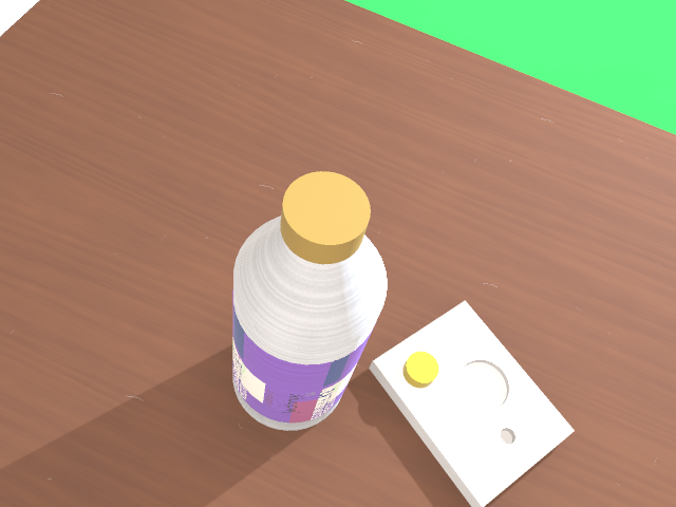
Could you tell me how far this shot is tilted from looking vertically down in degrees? About 31 deg
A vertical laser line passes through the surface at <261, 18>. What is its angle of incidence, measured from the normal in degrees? About 0 deg
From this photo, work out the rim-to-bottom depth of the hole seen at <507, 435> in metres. About 0.004 m
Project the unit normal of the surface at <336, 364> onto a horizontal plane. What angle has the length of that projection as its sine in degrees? About 90 deg
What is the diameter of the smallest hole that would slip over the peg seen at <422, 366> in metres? About 0.018 m
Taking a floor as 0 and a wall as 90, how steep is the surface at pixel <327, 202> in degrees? About 0 deg
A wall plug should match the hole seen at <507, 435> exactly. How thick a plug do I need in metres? About 0.009 m
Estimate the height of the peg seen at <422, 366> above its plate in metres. About 0.008 m
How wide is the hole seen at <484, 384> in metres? About 0.029 m
